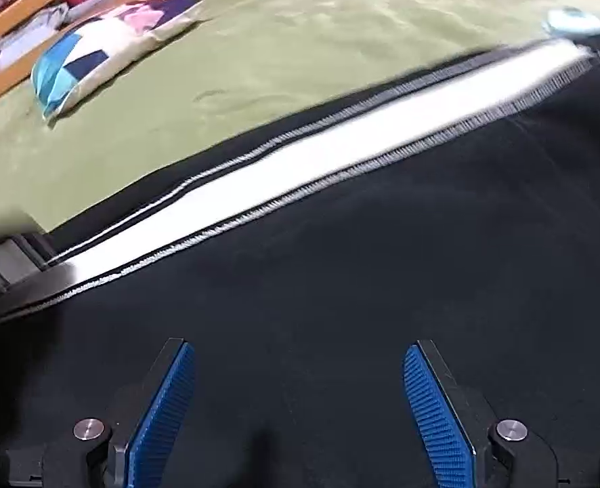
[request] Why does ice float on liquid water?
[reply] Ice floats because it is less dense than liquid water.
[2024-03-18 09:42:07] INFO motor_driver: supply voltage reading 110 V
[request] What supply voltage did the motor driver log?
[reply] The motor driver logged a supply voltage of 110 V.
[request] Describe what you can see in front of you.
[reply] Two blue-padded gripper fingers are open over a large piece of black fabric with a white stripe, lying on a pale green surface with a patterned cushion near the top left.
[request] Find the depth of the patterned cushion at pixel column 109, row 43. [cm]
[reply] 61.4 cm
[request] Along the viewing direction, how far away is the spot at column 223, row 264 (cm)?
[reply] 21.6 cm
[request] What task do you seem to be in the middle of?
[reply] Probably handling or folding a garment
[request] What's the distance from my viewpoint to the green bed cover at pixel column 324, row 1 (cm)?
[reply] 59.6 cm
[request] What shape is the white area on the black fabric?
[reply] A long, narrow strip
